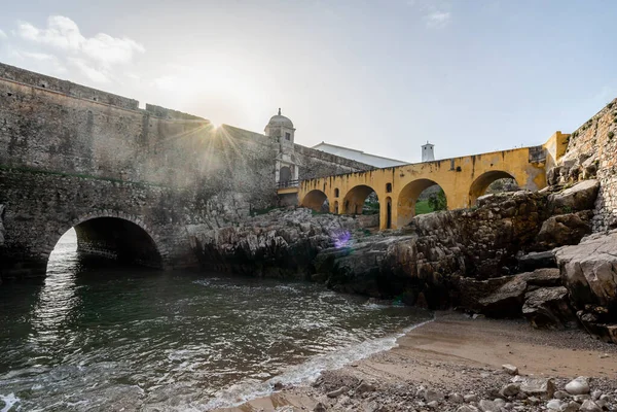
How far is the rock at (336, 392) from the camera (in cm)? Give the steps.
Edges: (327, 396), (347, 388)
Actual span ≈ 33.6 cm
Apparent span = √((347 - 327)² + (396 - 388)²) = 22 px
Focal length ≈ 330 px
Distance from the camera = focal length × actual span / apparent span = 330 × 33.6 / 22 = 504.0 cm
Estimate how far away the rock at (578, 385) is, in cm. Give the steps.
Edges: (564, 386), (590, 386)
Actual span ≈ 34.8 cm
Apparent span = 590 - 564 = 26 px
Distance from the camera = focal length × actual span / apparent span = 330 × 34.8 / 26 = 441.7 cm
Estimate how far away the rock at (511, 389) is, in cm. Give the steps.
Edges: (499, 391), (520, 389)
Actual span ≈ 28.4 cm
Apparent span = √((520 - 499)² + (391 - 389)²) = 21 px
Distance from the camera = focal length × actual span / apparent span = 330 × 28.4 / 21 = 446.3 cm
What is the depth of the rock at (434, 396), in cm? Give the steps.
Edges: (422, 396), (444, 396)
Actual span ≈ 32.4 cm
Apparent span = 444 - 422 = 22 px
Distance from the camera = focal length × actual span / apparent span = 330 × 32.4 / 22 = 486.0 cm
